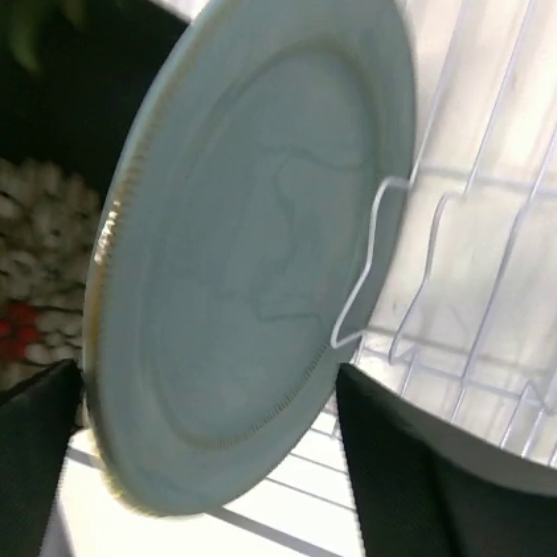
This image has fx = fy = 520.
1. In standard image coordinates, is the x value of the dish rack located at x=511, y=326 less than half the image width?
No
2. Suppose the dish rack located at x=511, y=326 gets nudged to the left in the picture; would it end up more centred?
Yes
